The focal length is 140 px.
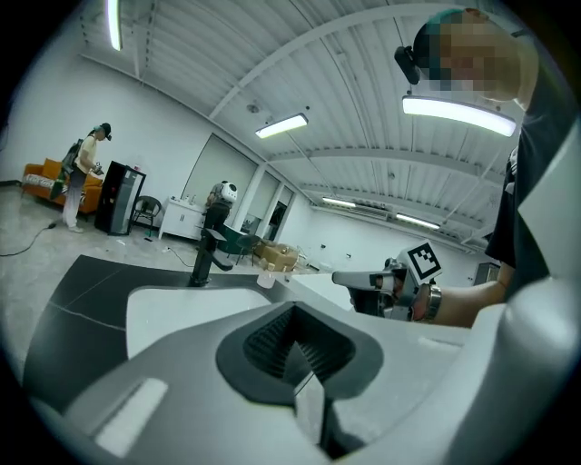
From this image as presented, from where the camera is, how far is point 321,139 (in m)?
2.218

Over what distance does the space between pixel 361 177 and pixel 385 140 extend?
1.296 meters

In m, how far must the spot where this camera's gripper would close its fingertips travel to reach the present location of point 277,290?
0.546

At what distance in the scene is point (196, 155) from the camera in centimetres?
244.5

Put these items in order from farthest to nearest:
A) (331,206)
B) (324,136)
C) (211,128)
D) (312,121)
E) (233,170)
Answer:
(331,206) > (233,170) > (211,128) > (324,136) > (312,121)

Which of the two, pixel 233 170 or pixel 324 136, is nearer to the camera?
pixel 324 136

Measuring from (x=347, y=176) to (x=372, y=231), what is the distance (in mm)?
2158

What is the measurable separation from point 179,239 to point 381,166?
14.146 ft

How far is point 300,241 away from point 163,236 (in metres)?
4.134

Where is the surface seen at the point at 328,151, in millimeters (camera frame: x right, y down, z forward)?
(719, -1628, 2402)

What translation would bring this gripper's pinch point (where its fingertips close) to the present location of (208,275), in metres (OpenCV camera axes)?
(-0.316, 0.101, 0.342)

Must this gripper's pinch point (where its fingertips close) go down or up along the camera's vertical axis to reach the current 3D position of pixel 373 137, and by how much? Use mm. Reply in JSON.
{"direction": "up", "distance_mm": 1538}

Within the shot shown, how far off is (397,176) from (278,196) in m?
3.296

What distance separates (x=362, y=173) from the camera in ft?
8.909

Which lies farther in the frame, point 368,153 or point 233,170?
point 233,170

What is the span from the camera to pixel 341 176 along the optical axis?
321.7 centimetres

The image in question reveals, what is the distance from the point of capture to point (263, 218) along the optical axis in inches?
171.56

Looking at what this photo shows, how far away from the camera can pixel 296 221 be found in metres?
4.810

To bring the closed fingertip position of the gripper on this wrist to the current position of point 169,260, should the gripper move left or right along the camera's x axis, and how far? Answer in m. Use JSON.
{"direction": "left", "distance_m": 1.747}

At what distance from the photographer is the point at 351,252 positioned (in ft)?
14.373

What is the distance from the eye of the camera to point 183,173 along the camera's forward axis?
2.376 meters

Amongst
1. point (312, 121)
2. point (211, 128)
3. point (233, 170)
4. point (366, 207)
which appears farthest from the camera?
point (366, 207)

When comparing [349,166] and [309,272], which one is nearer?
[349,166]

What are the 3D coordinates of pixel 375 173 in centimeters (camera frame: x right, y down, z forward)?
(175.4, -128.1, 246.9)

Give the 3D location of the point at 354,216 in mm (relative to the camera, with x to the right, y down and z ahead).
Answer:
(2105, -587, 4324)

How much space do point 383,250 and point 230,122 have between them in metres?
5.473

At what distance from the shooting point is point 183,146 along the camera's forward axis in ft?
7.093
